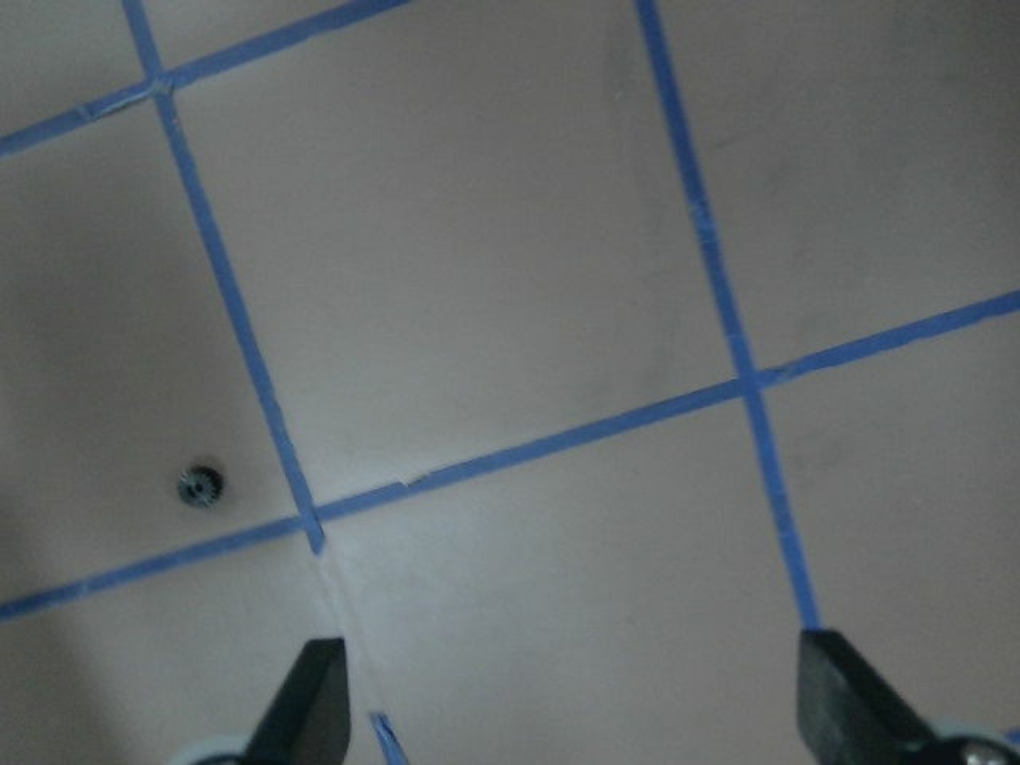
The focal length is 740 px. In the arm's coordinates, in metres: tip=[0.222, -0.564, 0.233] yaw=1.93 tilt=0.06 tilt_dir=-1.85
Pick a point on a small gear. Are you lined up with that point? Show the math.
Small gear: at (200, 485)
Where the gripper would land: (556, 455)
Offset right in the picture ≈ -0.195 m
Offset up in the picture ≈ -0.012 m
Picture right, in the arm's axes = (cos(yaw), sin(yaw)) = (cos(1.93), sin(1.93)) = (-0.352, 0.936)
Picture up, in the arm's axes = (-sin(yaw), cos(yaw)) = (-0.936, -0.352)
Move = offset right × picture right + offset up × picture up = -0.195 × (-0.352, 0.936) + (-0.012) × (-0.936, -0.352) = (0.080, -0.178) m
Goal = tip + move = (0.222, -0.564) + (0.080, -0.178) = (0.302, -0.742) m
Distance to move = √(0.080² + (-0.178)²) = 0.195 m
Lined up (within 0.02 m)? 0.195 ≥ 0.02, so no
